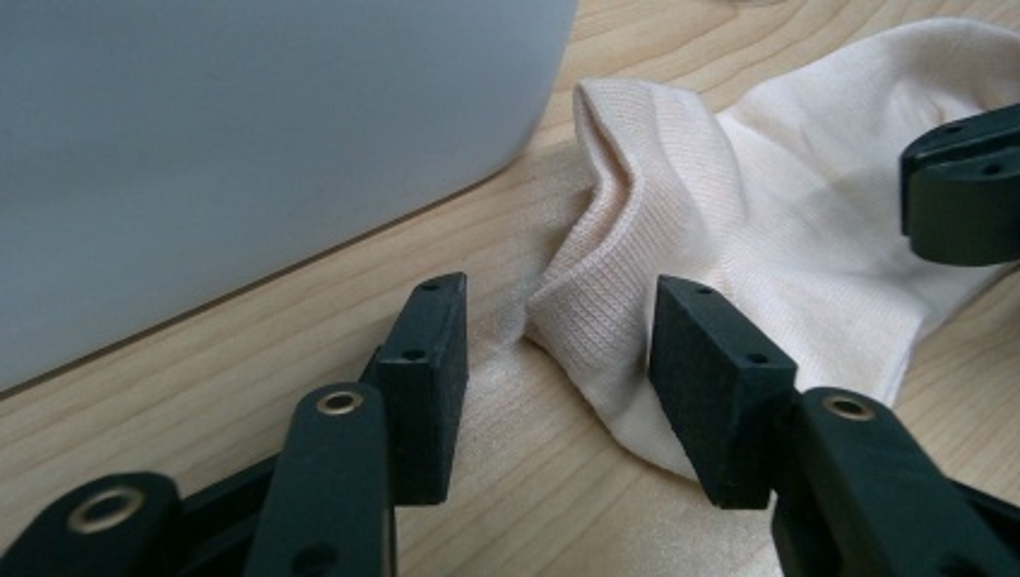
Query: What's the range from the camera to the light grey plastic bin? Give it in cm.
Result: 7.4
